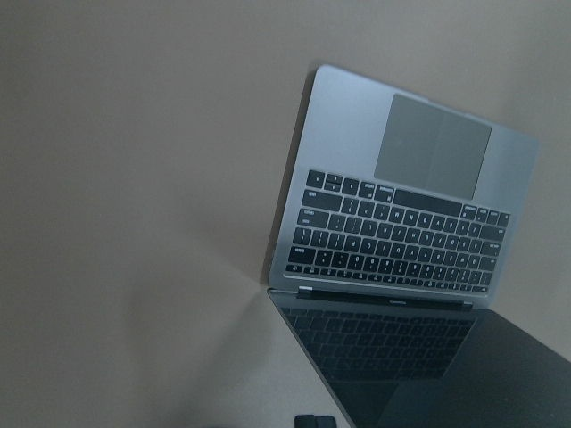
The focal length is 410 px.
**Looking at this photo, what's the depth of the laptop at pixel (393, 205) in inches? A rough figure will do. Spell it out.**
Seventeen inches.

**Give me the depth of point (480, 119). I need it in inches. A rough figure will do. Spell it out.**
Eighteen inches.

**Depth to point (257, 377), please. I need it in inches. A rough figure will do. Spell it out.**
Sixteen inches.

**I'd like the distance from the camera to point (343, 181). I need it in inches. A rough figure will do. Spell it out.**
Sixteen inches.

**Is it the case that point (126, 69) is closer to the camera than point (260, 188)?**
Yes.

